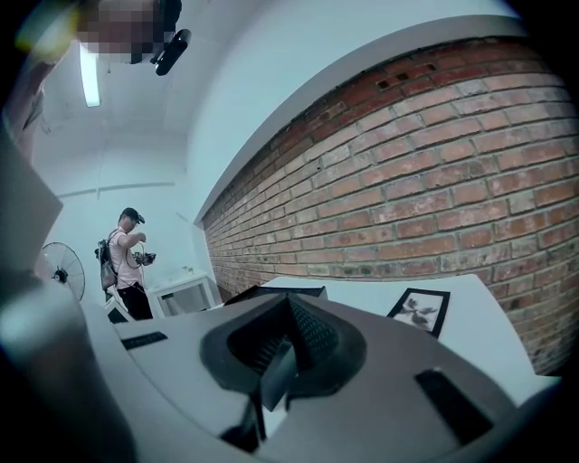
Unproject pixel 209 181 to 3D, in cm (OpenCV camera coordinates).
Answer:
(-65.0, -38.8, 96.5)

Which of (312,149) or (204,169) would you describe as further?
(204,169)

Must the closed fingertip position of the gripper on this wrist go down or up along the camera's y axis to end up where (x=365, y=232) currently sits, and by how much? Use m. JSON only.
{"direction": "up", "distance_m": 0.043}

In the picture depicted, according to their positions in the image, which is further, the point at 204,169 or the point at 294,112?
the point at 204,169

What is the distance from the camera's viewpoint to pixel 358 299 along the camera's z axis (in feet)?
1.095

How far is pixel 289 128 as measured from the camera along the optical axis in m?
0.541

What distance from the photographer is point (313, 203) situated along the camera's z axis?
20.68 inches

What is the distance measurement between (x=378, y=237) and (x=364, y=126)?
0.360 m

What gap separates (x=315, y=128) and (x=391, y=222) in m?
0.442

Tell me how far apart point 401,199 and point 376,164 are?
12.7 cm

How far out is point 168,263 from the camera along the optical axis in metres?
1.503

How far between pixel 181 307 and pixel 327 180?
2.326 meters

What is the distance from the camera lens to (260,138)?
1.827 ft

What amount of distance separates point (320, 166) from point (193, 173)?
5.647 feet

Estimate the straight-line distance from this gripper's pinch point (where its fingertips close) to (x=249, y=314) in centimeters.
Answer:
3.8

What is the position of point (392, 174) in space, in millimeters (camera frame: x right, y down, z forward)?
(291, -161, 325)

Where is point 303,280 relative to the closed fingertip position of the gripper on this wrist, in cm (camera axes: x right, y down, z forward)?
(6.3, 17.5, 48.0)

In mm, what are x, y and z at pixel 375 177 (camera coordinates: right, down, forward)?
(256, -157, 359)

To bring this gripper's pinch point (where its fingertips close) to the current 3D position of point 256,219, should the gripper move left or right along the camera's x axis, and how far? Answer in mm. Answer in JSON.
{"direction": "left", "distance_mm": 202}

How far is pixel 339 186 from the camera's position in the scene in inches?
17.46

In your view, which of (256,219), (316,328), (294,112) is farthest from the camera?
(256,219)

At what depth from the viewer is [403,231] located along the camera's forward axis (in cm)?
32.6

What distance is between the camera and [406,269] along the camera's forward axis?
0.327m

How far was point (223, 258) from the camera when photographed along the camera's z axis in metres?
1.365

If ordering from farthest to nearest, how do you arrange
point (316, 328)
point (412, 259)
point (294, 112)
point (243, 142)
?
1. point (243, 142)
2. point (294, 112)
3. point (412, 259)
4. point (316, 328)

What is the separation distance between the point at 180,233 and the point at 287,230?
6.181ft

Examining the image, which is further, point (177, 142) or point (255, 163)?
point (177, 142)
